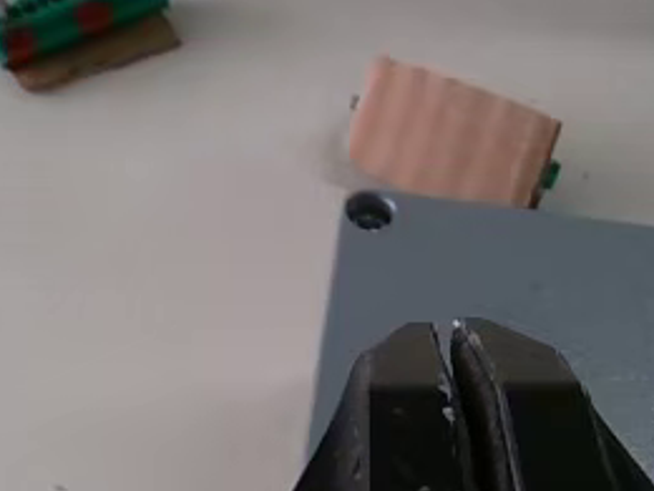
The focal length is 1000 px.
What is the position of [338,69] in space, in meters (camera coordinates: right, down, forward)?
(0.003, -0.044, 0.252)

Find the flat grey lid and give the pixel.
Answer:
(602, 406)

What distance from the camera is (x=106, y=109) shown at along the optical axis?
0.794 ft

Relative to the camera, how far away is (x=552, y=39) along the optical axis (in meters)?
0.26

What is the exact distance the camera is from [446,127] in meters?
0.22

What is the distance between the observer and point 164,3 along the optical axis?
0.833 feet

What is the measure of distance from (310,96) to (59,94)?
0.06 metres

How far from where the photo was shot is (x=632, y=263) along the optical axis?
15.3cm

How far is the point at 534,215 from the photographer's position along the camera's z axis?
15.8 centimetres

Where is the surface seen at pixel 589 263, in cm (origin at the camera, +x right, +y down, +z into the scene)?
(4.1, 0.3, 15.3)

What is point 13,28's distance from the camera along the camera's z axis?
0.23 meters

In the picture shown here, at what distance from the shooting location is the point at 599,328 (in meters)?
0.15
